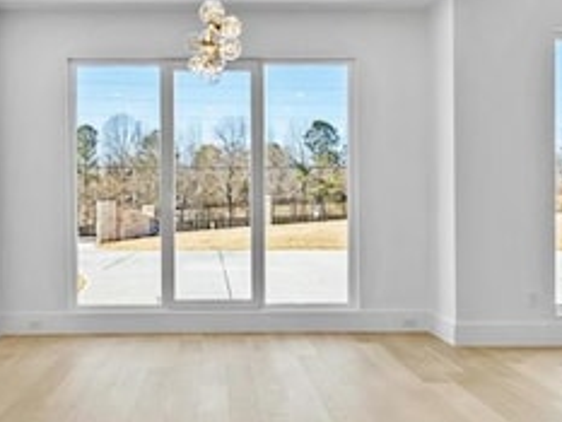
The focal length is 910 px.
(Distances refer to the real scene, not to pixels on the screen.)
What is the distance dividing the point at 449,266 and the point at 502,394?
1.99 metres

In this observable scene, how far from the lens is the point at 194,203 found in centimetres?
798

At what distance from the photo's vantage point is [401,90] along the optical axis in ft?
26.3

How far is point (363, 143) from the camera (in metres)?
8.01

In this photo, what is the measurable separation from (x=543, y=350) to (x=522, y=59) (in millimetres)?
2280

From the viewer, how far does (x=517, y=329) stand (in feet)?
24.1

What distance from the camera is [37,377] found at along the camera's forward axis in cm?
594

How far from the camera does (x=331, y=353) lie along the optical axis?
6939 mm

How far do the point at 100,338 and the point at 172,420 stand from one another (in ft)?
9.67

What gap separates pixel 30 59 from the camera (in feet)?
25.4

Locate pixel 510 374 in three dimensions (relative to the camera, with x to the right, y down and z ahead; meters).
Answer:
(1.50, 1.08, 6.18)

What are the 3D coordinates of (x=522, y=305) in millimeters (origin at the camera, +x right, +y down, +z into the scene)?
(1879, 738, 7357)

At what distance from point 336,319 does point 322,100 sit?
1919 mm

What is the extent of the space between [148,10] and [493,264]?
3570mm

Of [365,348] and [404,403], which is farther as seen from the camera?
[365,348]

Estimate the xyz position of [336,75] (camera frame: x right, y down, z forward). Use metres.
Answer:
(0.47, -1.19, 8.08)

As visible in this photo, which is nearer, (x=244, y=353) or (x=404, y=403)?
(x=404, y=403)

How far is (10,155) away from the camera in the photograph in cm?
770

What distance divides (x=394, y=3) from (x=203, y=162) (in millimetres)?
2114

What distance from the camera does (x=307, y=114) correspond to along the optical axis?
8074mm
